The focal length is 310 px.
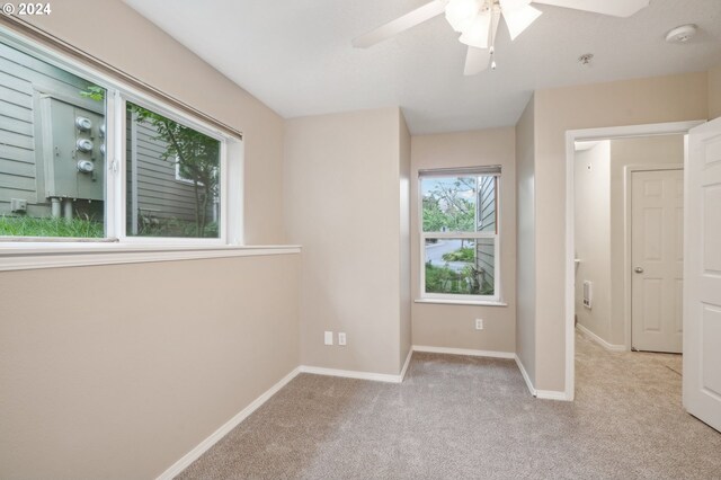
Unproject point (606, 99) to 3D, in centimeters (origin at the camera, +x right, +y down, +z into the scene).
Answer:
(191, -109, 244)

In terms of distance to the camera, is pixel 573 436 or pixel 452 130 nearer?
pixel 573 436

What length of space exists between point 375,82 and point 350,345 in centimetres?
230

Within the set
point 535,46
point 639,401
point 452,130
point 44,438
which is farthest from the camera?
point 452,130

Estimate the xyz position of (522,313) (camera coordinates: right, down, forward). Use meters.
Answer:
(1.61, 0.73, 3.13)

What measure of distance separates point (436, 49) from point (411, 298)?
8.41 feet

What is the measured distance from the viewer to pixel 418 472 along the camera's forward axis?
5.68 feet

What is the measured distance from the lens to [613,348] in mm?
3613

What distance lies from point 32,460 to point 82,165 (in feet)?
4.22

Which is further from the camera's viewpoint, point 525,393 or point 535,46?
point 525,393

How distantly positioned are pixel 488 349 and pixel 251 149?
3218 mm

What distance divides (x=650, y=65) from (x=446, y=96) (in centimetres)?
139

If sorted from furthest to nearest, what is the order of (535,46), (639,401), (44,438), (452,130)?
(452,130)
(639,401)
(535,46)
(44,438)

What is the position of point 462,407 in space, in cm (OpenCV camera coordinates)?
(78, 129, 241)

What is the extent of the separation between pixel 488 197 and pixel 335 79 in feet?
7.27

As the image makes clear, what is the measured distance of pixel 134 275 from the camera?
153cm

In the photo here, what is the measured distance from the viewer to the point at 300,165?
3.11 metres

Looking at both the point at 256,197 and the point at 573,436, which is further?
the point at 256,197

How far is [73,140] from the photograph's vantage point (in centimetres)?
156

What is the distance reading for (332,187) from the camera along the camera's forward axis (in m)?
3.02

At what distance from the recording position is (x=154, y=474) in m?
1.61

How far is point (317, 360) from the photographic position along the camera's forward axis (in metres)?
3.08

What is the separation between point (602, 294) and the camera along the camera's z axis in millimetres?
3838
